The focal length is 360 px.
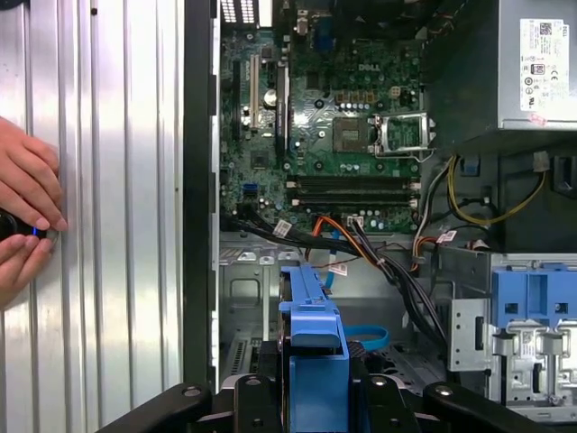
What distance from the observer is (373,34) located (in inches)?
15.00

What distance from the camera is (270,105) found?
42.8 cm

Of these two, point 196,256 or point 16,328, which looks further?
point 16,328

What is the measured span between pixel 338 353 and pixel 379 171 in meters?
0.338

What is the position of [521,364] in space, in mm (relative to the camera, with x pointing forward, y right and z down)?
(299, 199, 122)

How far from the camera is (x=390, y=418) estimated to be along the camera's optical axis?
0.092 m

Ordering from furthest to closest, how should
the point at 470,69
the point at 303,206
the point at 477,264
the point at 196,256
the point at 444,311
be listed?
the point at 303,206 → the point at 444,311 → the point at 470,69 → the point at 477,264 → the point at 196,256

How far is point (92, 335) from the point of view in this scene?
0.444 metres

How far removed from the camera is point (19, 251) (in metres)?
0.391

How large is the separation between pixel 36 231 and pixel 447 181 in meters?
0.487

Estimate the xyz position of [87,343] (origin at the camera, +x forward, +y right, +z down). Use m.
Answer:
(0.444, -0.248, 0.154)

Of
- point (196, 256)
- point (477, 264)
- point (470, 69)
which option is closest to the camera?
point (196, 256)

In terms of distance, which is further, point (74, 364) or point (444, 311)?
point (74, 364)

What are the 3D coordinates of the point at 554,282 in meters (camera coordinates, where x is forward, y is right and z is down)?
(0.289, 0.219, 0.051)

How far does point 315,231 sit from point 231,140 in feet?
0.496

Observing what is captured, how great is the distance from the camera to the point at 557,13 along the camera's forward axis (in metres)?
0.300

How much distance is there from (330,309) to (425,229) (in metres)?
0.343

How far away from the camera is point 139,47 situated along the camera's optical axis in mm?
445

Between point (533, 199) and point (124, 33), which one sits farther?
point (124, 33)

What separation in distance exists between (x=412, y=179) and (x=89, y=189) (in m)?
0.398

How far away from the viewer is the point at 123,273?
0.445 metres

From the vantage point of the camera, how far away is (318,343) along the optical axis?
4.99 inches

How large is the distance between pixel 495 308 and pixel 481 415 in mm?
228
